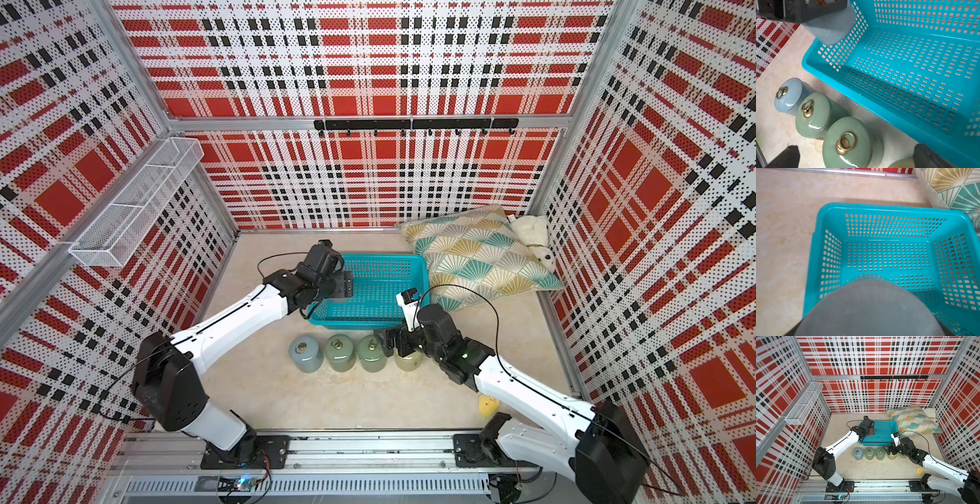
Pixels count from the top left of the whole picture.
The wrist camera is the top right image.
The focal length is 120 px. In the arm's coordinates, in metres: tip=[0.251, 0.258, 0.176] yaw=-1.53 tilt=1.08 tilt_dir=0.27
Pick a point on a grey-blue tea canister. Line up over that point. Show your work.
Grey-blue tea canister: at (832, 26)
Spot straight below the gripper: (891, 163)
Offset right in the picture ≈ -0.031 m
Offset up in the picture ≈ 0.149 m
Picture right, in the arm's axes = (cos(yaw), sin(yaw)) = (cos(-1.53), sin(-1.53)) = (0.041, -0.999)
Picture up, in the arm's axes = (-sin(yaw), cos(yaw)) = (0.999, 0.041)
Move = offset right × picture right + offset up × picture up = -0.031 × (0.041, -0.999) + 0.149 × (0.999, 0.041) = (0.148, 0.037) m
New position = tip + move = (0.251, 0.258) + (0.148, 0.037) = (0.399, 0.295) m
Length of the move = √(0.148² + 0.037²) = 0.153 m
Lined up before the move (within 0.02 m)? 0.153 ≥ 0.02, so no
